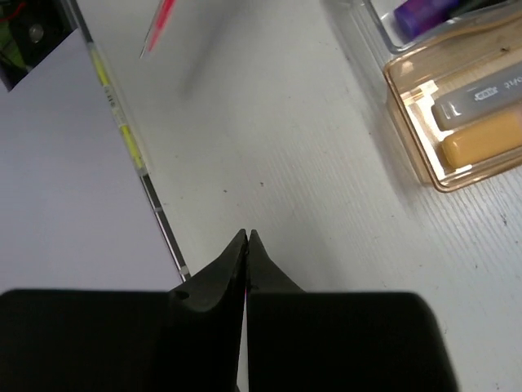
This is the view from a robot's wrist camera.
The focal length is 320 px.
<question>What's the along-axis gap between the gripper tips and the purple cap?</question>
<answer>153mm.</answer>
<question>How far ahead, along the approach direction, is the orange-capped highlighter from the gripper fingers?</question>
<answer>79mm.</answer>
<question>Where is the purple cap left-right relative to the gripper fingers, and how far?</question>
<answer>Right: 112mm.</answer>
<question>To get my fingers lined up with the orange-capped highlighter, which way and how far do I move sideways?</question>
<answer>Right: 155mm.</answer>
